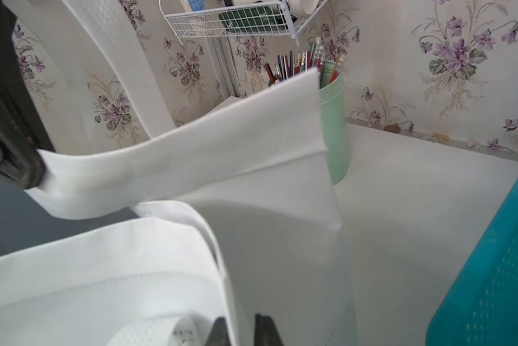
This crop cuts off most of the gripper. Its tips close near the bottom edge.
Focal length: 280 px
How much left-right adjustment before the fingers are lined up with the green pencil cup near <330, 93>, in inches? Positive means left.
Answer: -4.5
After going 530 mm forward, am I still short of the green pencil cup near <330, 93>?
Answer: no
